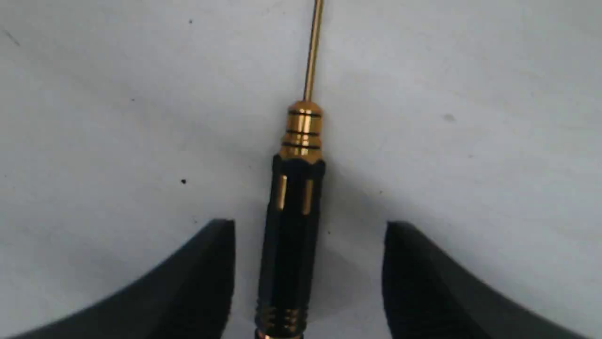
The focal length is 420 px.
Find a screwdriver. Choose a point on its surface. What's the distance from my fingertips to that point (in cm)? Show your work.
Where the fingertips would meet: pixel (309, 251), depth ≈ 12.1 cm
Screwdriver: pixel (292, 221), depth ≈ 14.0 cm
Forward = object depth − fingertip depth = 14.0 − 12.1 = 1.9 cm
Right of the fingertips ≈ -0.5 cm
Down from the fingertips ≈ -0.6 cm
Straight-line distance = √(forward² + right² + down²) = √(1.9² + (-0.5)² + (-0.6)²) = 2.1 cm
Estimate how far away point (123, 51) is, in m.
0.155
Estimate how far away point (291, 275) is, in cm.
14.1
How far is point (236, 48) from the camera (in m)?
0.153
